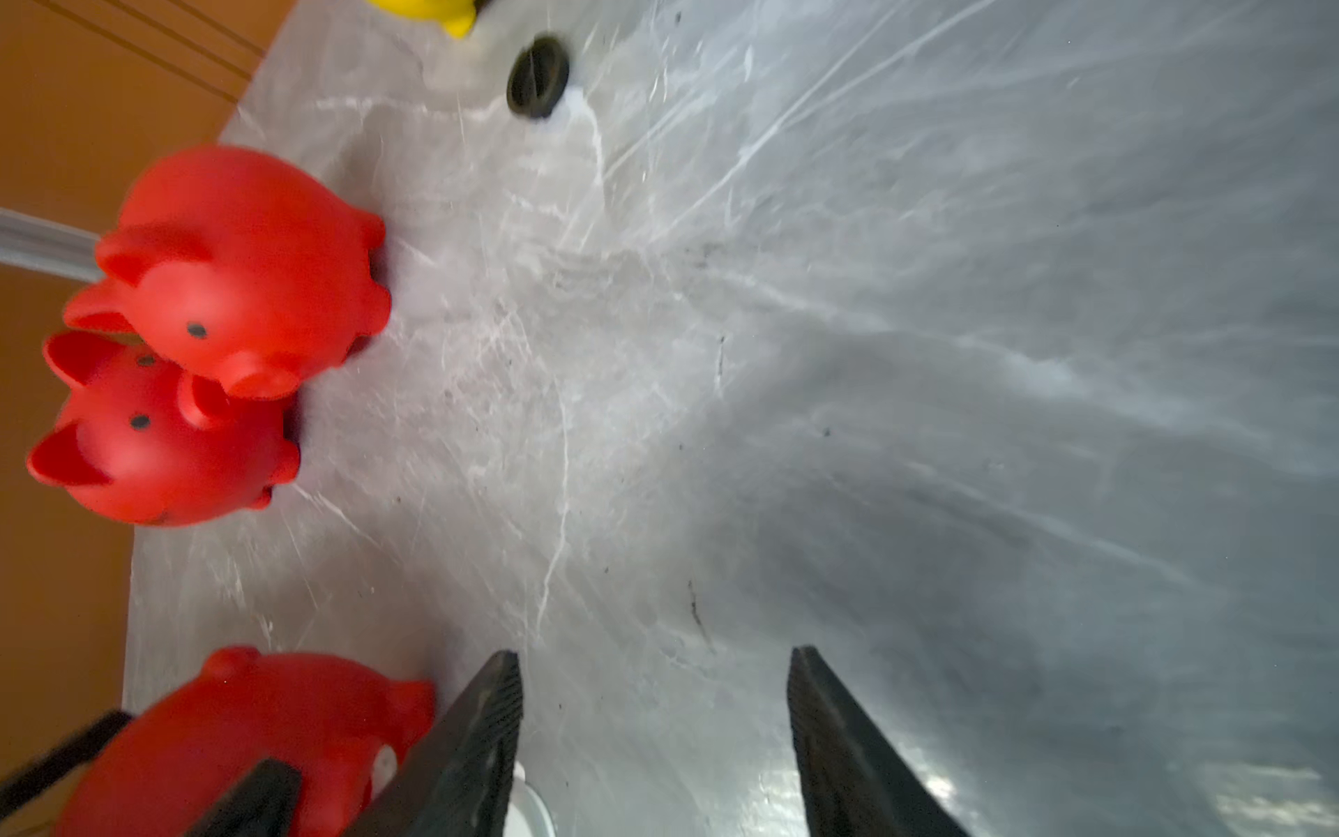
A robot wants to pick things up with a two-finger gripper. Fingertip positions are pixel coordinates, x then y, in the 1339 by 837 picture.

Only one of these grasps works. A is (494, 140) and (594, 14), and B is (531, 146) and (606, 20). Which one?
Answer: A

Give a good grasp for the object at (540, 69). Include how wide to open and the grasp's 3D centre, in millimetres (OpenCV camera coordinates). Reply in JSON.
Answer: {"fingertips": [[508, 140], [576, 19]], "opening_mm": 58, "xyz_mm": [-53, -142, 219]}

